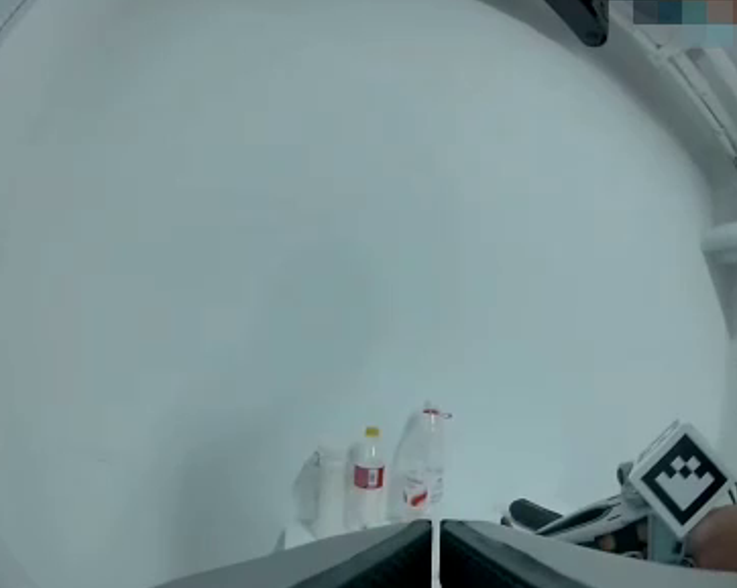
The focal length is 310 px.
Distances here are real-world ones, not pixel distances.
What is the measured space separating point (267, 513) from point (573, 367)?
945 millimetres

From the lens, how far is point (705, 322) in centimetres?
109.4

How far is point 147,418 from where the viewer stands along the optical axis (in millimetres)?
552

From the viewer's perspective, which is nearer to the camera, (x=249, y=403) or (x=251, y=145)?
(x=249, y=403)

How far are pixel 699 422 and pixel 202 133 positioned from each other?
2.381m

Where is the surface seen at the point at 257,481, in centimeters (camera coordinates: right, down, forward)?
(-25.2, 38.0, 56.9)

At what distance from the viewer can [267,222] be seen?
27.40 inches

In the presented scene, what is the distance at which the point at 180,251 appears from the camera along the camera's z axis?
0.644 meters

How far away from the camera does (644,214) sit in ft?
3.474

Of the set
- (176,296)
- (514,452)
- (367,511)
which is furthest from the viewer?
(514,452)

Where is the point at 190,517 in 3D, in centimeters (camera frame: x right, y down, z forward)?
(-40.9, 44.5, 52.0)

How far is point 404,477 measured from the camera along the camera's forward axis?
0.606 metres

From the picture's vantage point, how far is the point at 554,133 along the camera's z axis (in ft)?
3.235

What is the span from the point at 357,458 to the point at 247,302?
0.403m

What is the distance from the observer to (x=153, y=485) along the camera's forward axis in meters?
0.520

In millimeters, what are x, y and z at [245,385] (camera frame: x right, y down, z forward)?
(-259, 178, 611)

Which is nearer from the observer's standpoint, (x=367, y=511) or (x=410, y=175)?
(x=367, y=511)

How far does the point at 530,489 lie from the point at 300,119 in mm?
1193

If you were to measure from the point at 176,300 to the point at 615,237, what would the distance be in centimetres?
139.3

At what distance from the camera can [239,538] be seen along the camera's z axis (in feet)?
1.735

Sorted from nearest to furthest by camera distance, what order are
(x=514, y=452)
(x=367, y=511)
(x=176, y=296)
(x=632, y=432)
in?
(x=367, y=511) → (x=176, y=296) → (x=514, y=452) → (x=632, y=432)

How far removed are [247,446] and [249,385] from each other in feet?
0.421

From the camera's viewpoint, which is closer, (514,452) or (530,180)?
(514,452)
